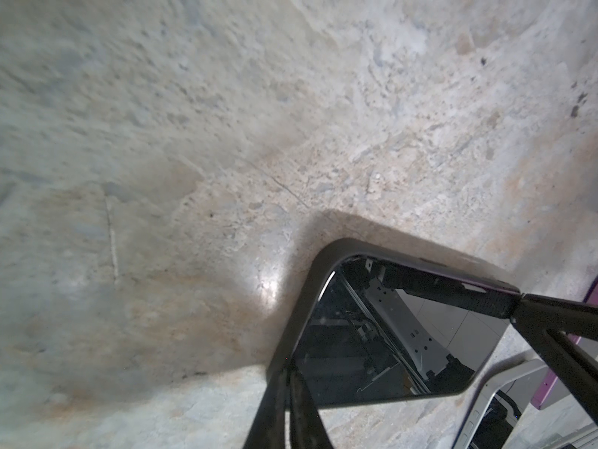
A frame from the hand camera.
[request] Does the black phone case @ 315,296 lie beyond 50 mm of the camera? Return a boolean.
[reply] True
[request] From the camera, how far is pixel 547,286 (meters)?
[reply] 0.188 m.
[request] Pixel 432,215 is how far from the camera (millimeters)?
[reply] 116 mm.
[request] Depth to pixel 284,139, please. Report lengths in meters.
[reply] 0.078 m.
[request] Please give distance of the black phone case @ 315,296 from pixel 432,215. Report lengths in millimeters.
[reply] 65 mm.
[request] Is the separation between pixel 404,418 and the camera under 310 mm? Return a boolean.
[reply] True
